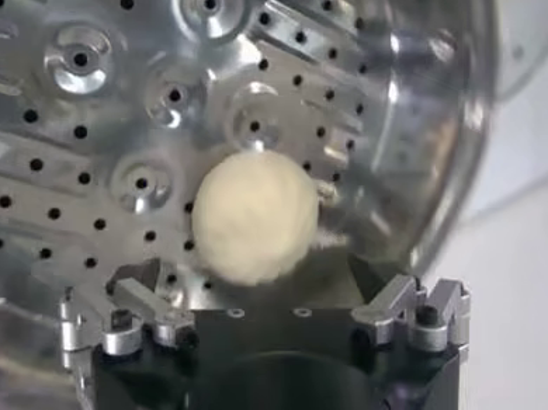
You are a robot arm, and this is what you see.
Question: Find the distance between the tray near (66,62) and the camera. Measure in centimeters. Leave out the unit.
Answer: 22.1

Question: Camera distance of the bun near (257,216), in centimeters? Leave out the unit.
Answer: 23.9

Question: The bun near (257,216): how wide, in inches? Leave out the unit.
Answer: 2.7

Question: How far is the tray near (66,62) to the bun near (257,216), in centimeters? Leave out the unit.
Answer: 12.1

